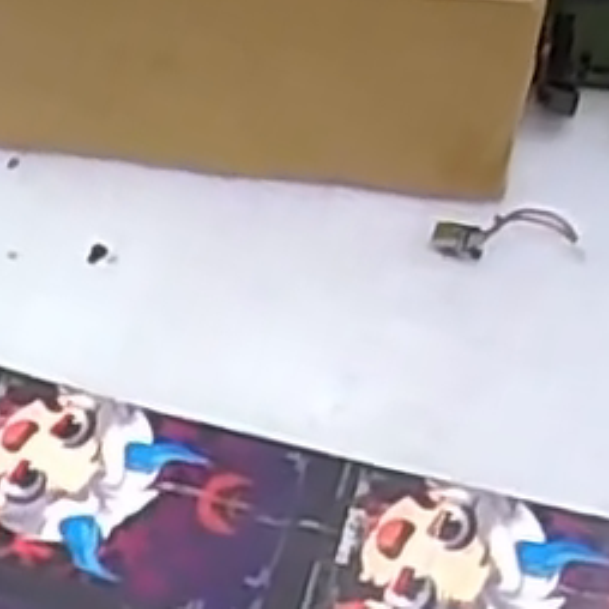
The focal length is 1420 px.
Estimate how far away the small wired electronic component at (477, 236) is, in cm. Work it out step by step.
Opposite edges: (430, 244), (571, 222)
Physical span: about 3.8 cm
Apparent span = sqrt((571 - 430)^2 + (244 - 222)^2) = 143 px
Distance from the camera = focal length * physical span / apparent span = 1420 * 3.8 / 143 = 37.7 cm
